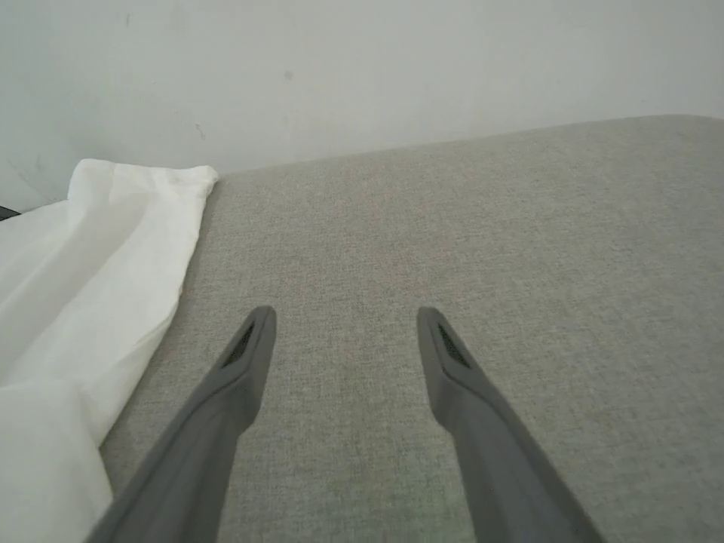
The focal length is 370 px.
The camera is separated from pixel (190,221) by 25.4 cm.
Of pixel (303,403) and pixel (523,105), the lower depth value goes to pixel (303,403).
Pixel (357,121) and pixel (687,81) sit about 41.8 cm from each other.
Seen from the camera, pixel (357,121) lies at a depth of 47.4 cm.
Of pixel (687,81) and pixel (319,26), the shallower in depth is pixel (319,26).
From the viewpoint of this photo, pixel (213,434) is 6.8 cm away.
